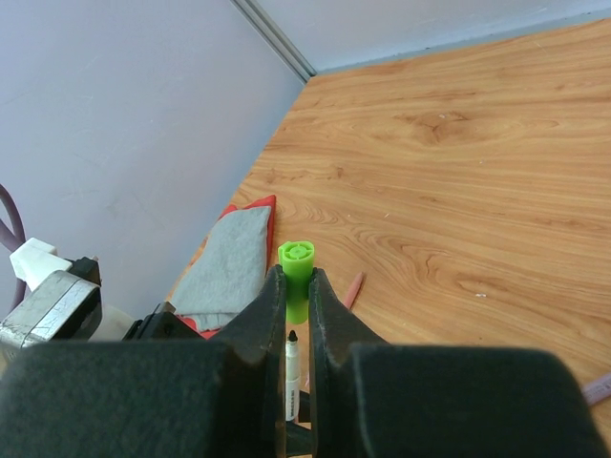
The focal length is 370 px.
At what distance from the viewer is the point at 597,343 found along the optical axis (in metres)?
0.271

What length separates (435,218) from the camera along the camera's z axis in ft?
1.397

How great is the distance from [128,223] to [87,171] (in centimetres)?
12.5

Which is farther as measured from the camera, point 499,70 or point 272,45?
point 272,45

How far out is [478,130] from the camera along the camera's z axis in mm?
452

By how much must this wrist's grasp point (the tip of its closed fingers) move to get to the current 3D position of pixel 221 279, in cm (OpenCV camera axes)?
(-12.0, 6.2, 43.1)

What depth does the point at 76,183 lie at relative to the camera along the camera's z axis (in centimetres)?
68.5

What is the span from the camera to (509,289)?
0.331 metres

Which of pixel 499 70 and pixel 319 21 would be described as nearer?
pixel 499 70

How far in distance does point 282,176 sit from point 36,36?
1.542ft

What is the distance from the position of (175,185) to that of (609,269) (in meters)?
0.725

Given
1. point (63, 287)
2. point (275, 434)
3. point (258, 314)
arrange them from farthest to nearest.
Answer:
point (63, 287) → point (258, 314) → point (275, 434)

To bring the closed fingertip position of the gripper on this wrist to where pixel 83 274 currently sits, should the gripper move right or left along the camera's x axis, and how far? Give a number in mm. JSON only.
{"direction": "left", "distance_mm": 110}

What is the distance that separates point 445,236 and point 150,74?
2.066 feet

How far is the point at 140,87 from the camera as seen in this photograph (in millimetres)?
713

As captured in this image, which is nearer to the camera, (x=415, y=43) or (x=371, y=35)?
(x=415, y=43)

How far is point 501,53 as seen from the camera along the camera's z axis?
1.623ft

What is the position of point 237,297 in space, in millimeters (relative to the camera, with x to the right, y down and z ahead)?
(-96, 104, 544)

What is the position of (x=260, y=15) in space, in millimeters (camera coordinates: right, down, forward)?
(-93, -458, 800)

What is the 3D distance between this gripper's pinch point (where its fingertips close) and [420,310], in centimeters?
27.0

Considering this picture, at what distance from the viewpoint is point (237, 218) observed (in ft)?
2.150

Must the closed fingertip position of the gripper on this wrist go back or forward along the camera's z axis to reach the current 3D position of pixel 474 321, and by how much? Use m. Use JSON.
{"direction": "forward", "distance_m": 0.189}

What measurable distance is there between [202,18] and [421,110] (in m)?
0.501

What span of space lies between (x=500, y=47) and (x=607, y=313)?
0.387m

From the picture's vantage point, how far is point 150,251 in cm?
78.5

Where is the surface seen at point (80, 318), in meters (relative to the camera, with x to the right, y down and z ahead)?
(-0.113, 0.047, 0.187)

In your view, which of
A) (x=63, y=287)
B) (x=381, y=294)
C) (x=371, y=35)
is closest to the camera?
(x=63, y=287)
